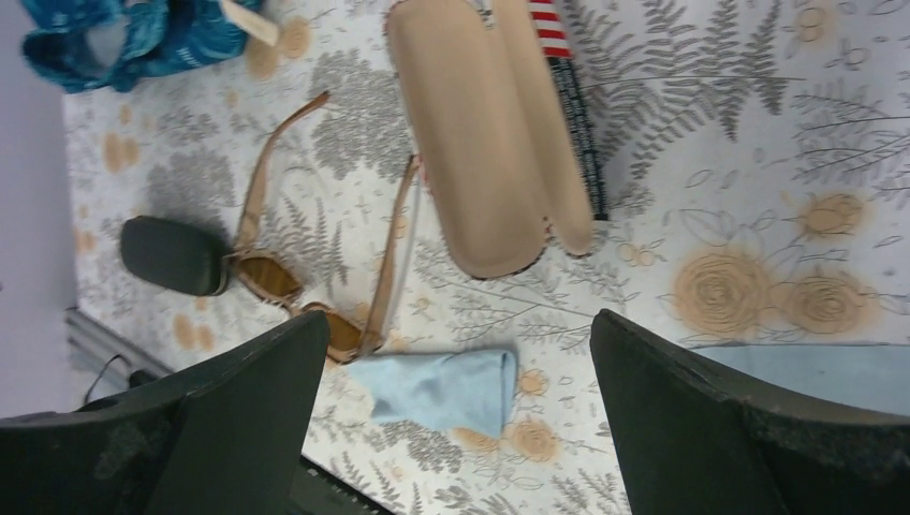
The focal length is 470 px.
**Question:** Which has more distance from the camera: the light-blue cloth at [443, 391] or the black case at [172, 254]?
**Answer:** The black case

